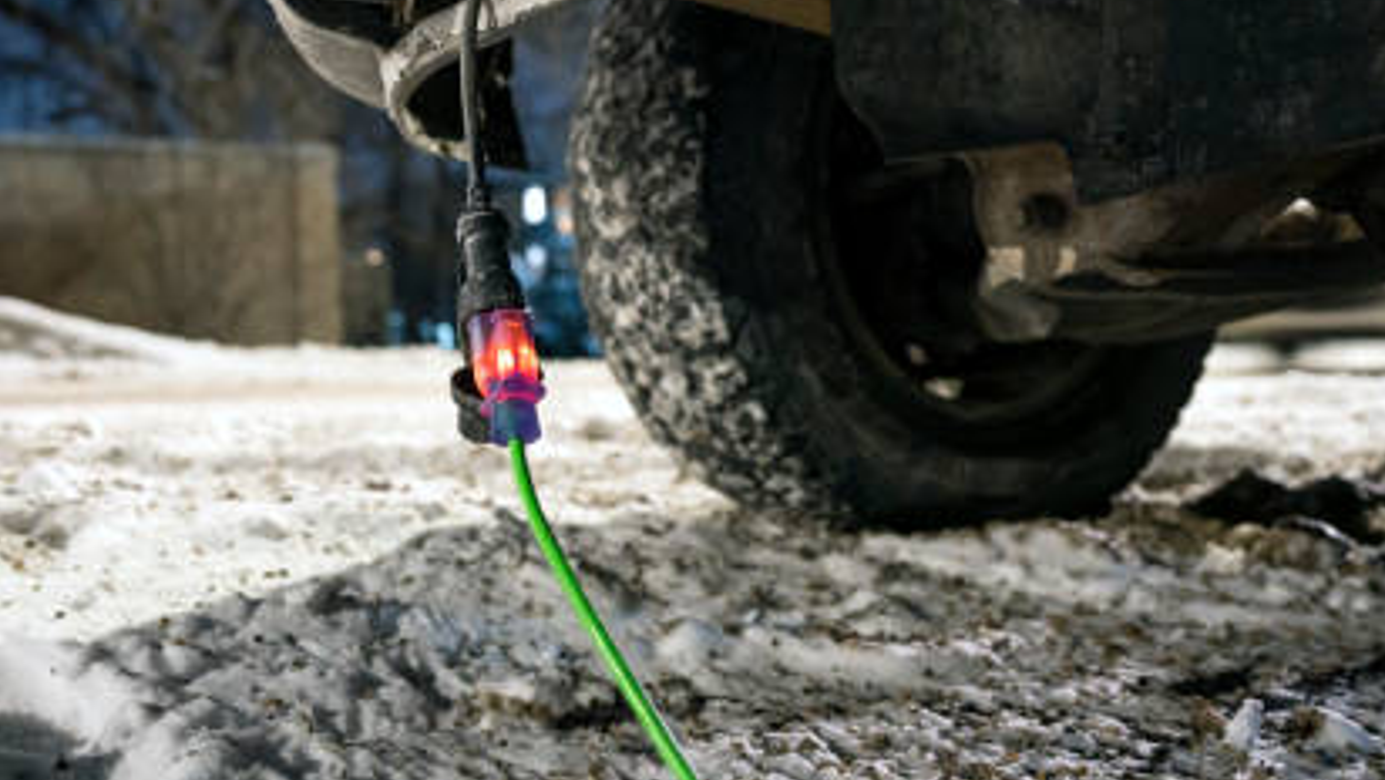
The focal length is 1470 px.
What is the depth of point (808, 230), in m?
1.16
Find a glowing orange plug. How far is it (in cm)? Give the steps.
Location: (505, 371)
Edge pixels: (495, 310), (519, 438)
Size in the image = √((519 − 495)² + (438 − 310)²) = 130 px
Actual size ≈ 7.0 cm
Distance from the camera = focal length × actual size / size in the image = 1470 × 7.0 / 130 = 79.2 cm
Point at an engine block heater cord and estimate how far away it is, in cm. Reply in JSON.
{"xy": [472, 85], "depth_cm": 82.3}
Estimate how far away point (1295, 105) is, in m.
0.79
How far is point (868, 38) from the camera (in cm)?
86.3
